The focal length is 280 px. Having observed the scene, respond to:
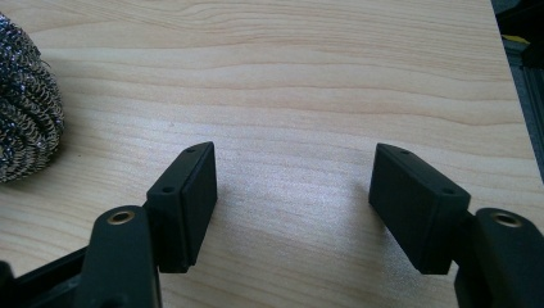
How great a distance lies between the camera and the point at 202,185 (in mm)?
79

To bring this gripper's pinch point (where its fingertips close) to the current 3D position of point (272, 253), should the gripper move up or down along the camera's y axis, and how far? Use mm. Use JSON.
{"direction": "down", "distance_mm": 30}

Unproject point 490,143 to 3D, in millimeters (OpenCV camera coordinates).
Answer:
(98, -5, 123)

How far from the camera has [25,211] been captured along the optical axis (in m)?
0.109

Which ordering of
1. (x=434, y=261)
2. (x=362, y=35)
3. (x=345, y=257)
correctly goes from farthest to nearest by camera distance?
1. (x=362, y=35)
2. (x=345, y=257)
3. (x=434, y=261)

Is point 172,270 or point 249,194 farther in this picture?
point 249,194

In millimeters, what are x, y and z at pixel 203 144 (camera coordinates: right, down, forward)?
(-23, -3, 93)

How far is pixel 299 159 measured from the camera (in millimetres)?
119

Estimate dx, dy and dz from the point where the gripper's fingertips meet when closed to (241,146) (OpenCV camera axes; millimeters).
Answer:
(-22, -10, 10)

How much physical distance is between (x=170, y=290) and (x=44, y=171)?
76 mm

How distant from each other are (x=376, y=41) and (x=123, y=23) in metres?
0.143

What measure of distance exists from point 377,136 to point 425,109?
2.9 centimetres

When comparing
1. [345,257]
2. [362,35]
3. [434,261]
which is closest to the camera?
[434,261]

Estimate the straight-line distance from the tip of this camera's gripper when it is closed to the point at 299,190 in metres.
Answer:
0.009

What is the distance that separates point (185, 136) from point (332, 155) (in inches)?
2.57

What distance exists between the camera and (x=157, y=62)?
0.145m

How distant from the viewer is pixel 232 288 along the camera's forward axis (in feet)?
0.316

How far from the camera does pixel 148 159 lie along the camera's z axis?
11.8 centimetres

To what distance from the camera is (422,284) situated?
96mm

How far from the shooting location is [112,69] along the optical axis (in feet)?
0.466

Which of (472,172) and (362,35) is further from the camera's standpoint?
(362,35)

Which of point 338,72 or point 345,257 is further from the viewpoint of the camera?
point 338,72

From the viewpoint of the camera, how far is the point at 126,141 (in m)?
0.123

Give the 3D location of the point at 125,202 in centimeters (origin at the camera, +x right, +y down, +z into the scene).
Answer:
(-5.8, 1.9, 11.0)

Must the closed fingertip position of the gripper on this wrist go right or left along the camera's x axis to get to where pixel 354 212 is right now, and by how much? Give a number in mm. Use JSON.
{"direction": "right", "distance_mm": 24}

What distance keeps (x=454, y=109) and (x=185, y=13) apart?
0.505ft

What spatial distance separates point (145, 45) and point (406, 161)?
0.464 feet
